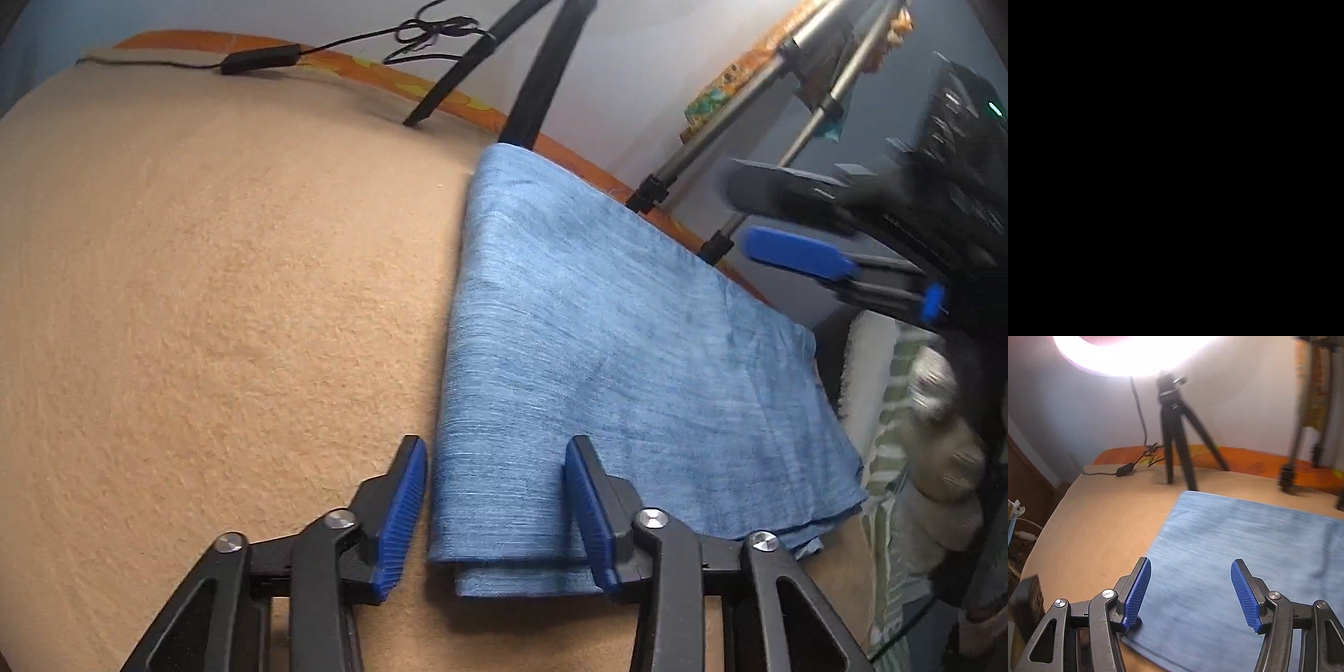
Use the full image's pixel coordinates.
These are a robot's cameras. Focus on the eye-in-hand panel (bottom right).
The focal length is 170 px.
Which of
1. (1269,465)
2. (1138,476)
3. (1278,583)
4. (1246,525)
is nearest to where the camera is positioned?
(1278,583)

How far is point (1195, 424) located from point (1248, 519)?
0.573ft

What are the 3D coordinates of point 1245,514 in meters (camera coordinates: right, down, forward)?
(0.100, 0.014, 0.233)

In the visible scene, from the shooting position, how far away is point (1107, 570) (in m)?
0.245

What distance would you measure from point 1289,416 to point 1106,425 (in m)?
0.515

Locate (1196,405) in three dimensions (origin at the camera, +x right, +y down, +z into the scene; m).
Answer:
(0.041, -0.209, 0.322)

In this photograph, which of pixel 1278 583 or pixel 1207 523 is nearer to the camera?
pixel 1278 583

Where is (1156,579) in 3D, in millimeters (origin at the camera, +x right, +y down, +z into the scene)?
(-27, 99, 210)

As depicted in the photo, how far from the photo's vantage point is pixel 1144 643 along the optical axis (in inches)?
5.89

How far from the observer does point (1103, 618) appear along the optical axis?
0.066m

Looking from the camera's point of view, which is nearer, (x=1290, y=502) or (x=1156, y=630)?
(x=1156, y=630)

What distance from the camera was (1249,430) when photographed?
31.0 centimetres

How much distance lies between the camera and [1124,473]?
42.4cm

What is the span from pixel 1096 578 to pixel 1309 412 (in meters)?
0.443

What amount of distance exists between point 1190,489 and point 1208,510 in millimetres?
58

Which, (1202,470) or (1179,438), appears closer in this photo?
(1179,438)

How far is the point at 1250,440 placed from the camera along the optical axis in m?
0.327

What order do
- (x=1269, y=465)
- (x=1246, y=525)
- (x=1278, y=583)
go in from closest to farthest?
(x=1278, y=583) < (x=1246, y=525) < (x=1269, y=465)

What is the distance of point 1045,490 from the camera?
4.047ft

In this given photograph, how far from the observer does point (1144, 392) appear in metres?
0.339

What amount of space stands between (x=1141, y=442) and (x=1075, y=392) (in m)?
0.312

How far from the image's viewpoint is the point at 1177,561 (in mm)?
220

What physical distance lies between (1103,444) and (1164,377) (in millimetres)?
471
